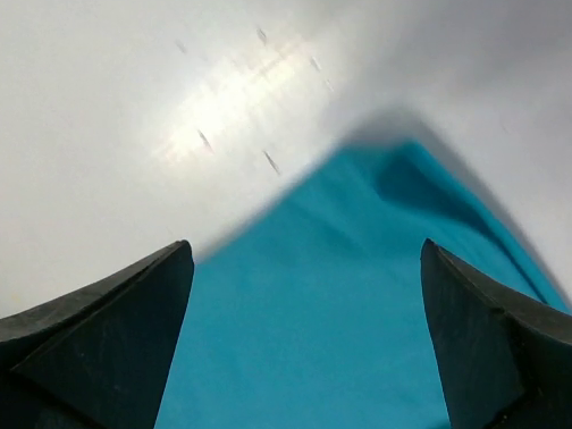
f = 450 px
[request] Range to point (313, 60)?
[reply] Around 7.7 in.
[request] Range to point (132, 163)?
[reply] Around 9.8 in.
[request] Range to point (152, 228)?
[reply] Around 10.5 in.
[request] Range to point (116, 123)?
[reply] Around 9.4 in.
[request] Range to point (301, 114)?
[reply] Around 8.2 in.
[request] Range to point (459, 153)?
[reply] Around 7.7 in.
